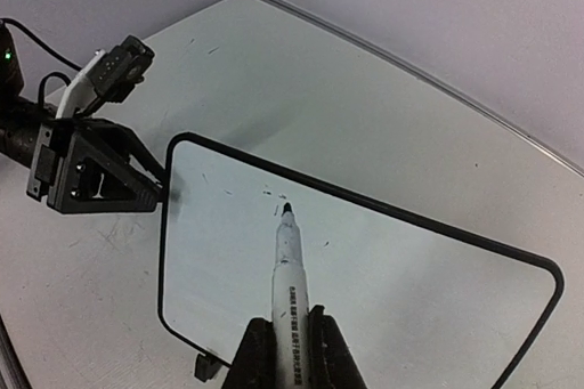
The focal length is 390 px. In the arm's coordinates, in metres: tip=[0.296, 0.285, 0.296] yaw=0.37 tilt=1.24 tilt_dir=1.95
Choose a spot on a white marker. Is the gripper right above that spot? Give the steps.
White marker: at (289, 275)
Spot straight below the gripper: (298, 334)
Offset right in the image: about -0.003 m
Offset up in the image: about 0.018 m
Image right, in the arm's axes = (cos(yaw), sin(yaw)) = (cos(0.37), sin(0.37)) = (0.932, 0.362)
Image up, in the arm's axes = (-sin(yaw), cos(yaw)) = (-0.362, 0.932)
Move = offset right * image right + offset up * image up = -0.003 * (0.932, 0.362) + 0.018 * (-0.362, 0.932) = (-0.009, 0.016) m
New position = tip + move = (0.296, 0.285) + (-0.009, 0.016) = (0.287, 0.301) m
Length of the move = sqrt((-0.009)^2 + 0.016^2) = 0.018 m
Lined up (within 0.02 m)? 0.018 < 0.02, so yes
